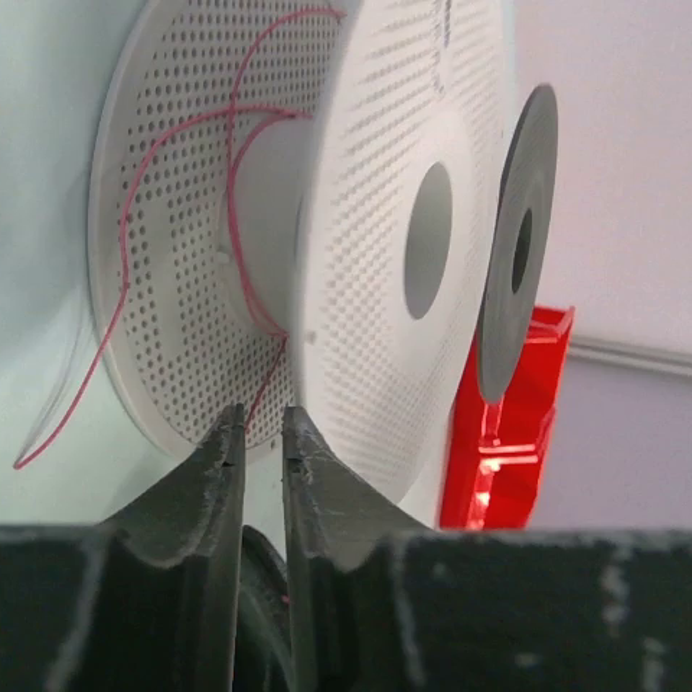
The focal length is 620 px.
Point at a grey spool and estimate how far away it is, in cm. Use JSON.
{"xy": [528, 180], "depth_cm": 36.2}
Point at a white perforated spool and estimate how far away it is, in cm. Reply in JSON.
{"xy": [188, 361], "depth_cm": 21.4}
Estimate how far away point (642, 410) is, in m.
0.884
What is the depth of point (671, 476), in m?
0.824
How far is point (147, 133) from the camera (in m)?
0.178
